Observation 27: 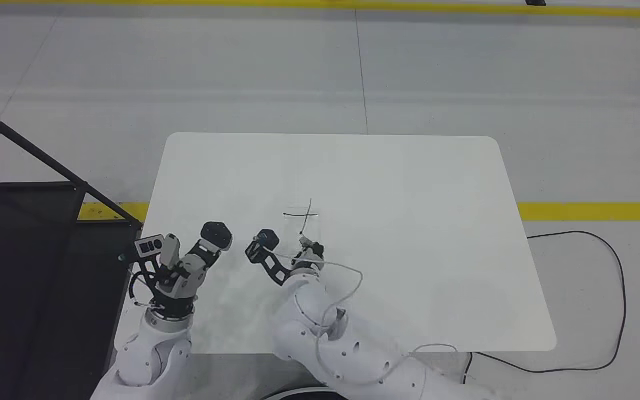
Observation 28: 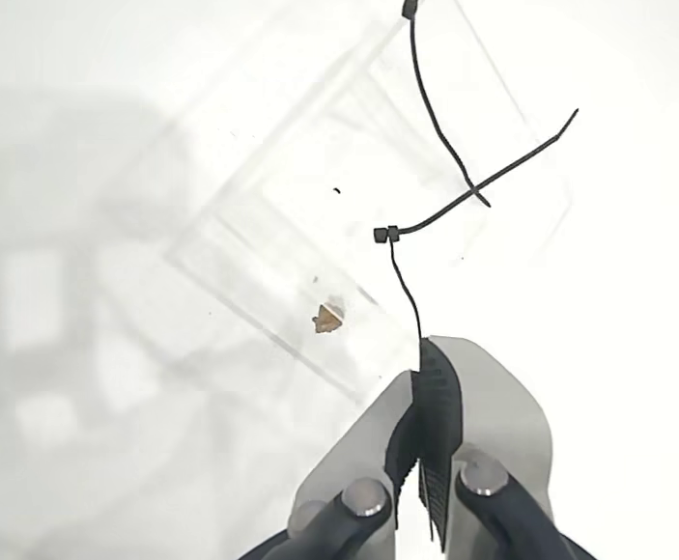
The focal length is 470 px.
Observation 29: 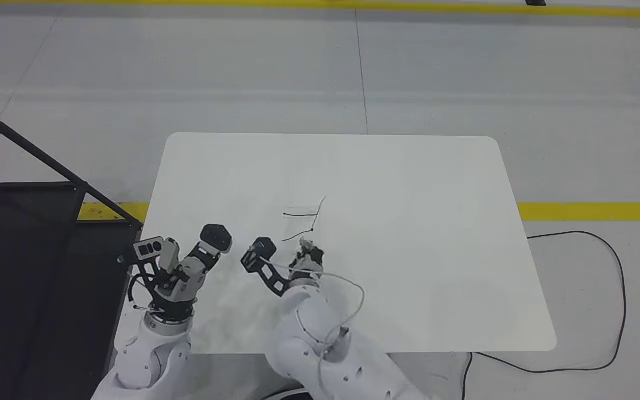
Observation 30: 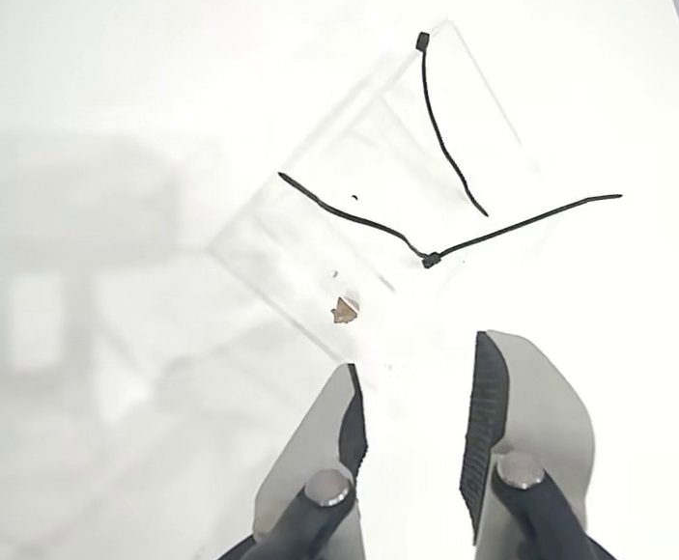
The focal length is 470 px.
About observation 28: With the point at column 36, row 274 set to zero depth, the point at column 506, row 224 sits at nine centimetres.
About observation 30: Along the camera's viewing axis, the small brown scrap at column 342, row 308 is twenty-one centimetres out.
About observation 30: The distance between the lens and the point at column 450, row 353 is twenty-four centimetres.
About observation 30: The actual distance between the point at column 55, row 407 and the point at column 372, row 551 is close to fifteen centimetres.
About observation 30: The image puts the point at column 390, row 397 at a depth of twenty-two centimetres.
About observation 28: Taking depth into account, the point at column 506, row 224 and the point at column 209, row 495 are eighteen centimetres apart.
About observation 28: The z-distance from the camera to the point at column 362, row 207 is nineteen centimetres.
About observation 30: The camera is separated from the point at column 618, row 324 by thirty-two centimetres.
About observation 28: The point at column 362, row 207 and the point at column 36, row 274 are eleven centimetres apart.
